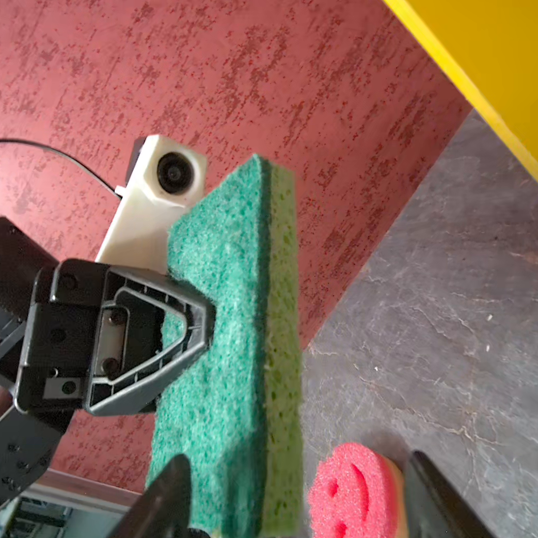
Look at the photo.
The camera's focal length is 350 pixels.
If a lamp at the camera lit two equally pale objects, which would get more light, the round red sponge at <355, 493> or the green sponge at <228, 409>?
The green sponge

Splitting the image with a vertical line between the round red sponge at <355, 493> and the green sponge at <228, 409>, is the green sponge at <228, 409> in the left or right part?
Left

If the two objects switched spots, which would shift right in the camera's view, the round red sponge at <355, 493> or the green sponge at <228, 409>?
The green sponge

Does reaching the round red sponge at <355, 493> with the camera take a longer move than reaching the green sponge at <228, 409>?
Yes

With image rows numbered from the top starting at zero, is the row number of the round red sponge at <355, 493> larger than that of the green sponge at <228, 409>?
Yes

